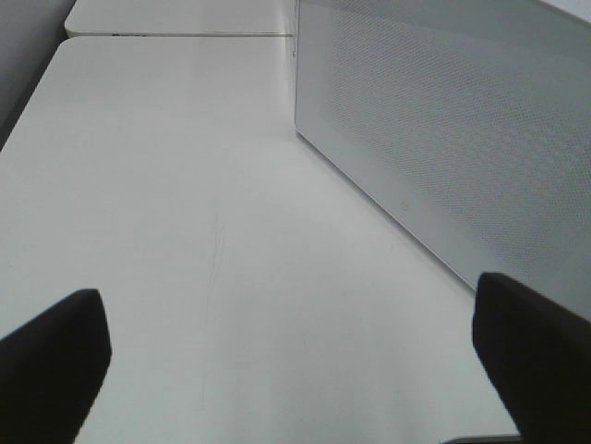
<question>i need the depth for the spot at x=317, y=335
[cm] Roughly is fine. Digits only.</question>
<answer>39</answer>
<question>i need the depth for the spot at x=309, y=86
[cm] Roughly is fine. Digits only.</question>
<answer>48</answer>
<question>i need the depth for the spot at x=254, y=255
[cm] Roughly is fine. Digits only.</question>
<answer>44</answer>
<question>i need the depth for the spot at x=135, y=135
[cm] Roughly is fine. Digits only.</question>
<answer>55</answer>
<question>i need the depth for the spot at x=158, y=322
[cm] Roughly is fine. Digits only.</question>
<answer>39</answer>
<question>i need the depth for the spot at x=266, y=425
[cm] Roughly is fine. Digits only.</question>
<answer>34</answer>
